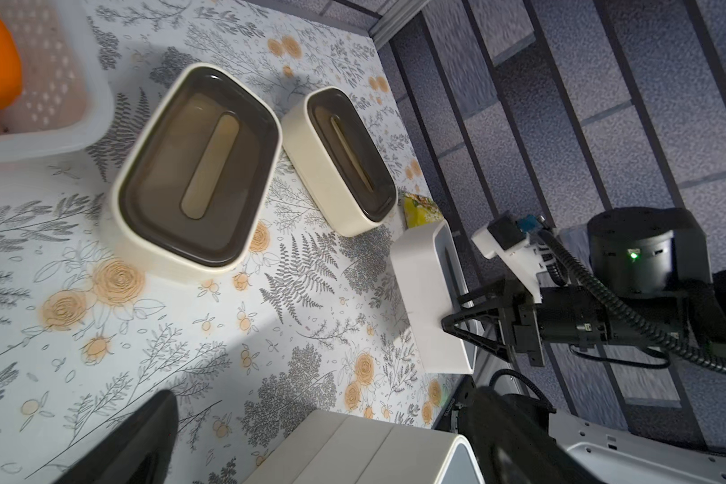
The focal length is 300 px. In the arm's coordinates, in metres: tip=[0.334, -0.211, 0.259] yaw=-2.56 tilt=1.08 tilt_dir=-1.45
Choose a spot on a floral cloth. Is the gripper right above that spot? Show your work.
Floral cloth: pixel (36, 337)
Going straight down, the gripper lands at: (144, 389)
Error right in the picture: about -0.082 m
Error up in the picture: about 0.034 m
Picture right, in the arm's axes = (cos(yaw), sin(yaw)) = (cos(-2.56), sin(-2.56)) = (-0.836, -0.549)
Picture up, in the arm's axes = (-sin(yaw), cos(yaw)) = (0.549, -0.836)
Move = error right * picture right + error up * picture up = -0.082 * (-0.836, -0.549) + 0.034 * (0.549, -0.836) = (0.087, 0.017) m
New position = tip + move = (0.334, -0.211) + (0.087, 0.017) = (0.421, -0.194) m
Distance to move = sqrt(0.087^2 + 0.017^2) = 0.089 m
Lined up (within 0.02 m)? 0.089 >= 0.02, so no
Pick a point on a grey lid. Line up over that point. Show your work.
Grey lid: pixel (200, 170)
Going straight down, the gripper lands at: (144, 389)
Error right in the picture: about -0.006 m, ignoring height (the point only appears right of the landing spot because of the viewpoint)
Error up in the picture: about 0.169 m
Picture right, in the arm's axes = (cos(yaw), sin(yaw)) = (cos(-2.56), sin(-2.56)) = (-0.836, -0.549)
Picture up, in the arm's axes = (-sin(yaw), cos(yaw)) = (0.549, -0.836)
Move = error right * picture right + error up * picture up = -0.006 * (-0.836, -0.549) + 0.169 * (0.549, -0.836) = (0.098, -0.138) m
New position = tip + move = (0.334, -0.211) + (0.098, -0.138) = (0.432, -0.349) m
Distance to move = sqrt(0.098^2 + (-0.138)^2) = 0.169 m
Lined up already (within 0.02 m)? 0.169 >= 0.02, so no
